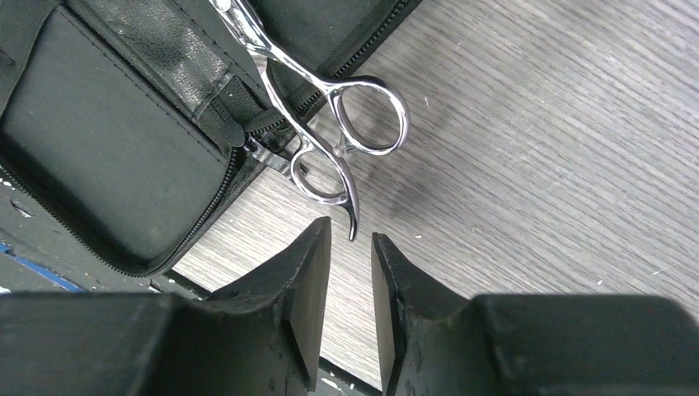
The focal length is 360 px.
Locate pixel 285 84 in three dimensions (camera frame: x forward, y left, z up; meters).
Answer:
(0.131, 0.024, 0.042)

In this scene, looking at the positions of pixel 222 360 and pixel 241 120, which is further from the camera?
pixel 241 120

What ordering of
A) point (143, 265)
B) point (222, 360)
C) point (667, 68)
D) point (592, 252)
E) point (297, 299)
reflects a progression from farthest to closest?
point (143, 265)
point (592, 252)
point (667, 68)
point (297, 299)
point (222, 360)

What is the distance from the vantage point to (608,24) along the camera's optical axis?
0.351 feet

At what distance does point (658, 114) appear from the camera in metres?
0.12

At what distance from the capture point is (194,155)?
0.504 feet

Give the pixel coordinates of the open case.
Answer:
(107, 140)

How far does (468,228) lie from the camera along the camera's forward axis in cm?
15.0

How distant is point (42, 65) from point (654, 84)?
231 millimetres

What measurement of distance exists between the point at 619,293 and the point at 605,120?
0.08 metres

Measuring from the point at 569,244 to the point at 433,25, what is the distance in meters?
0.10

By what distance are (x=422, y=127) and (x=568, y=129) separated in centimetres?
5.0

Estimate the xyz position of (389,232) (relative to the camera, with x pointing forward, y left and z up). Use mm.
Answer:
(160, -17, -15)

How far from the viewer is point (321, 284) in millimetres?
146

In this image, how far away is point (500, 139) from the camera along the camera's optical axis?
0.427 ft

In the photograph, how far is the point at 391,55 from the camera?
4.95 inches

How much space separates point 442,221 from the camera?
0.15 m

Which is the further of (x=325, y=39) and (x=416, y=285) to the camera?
(x=325, y=39)
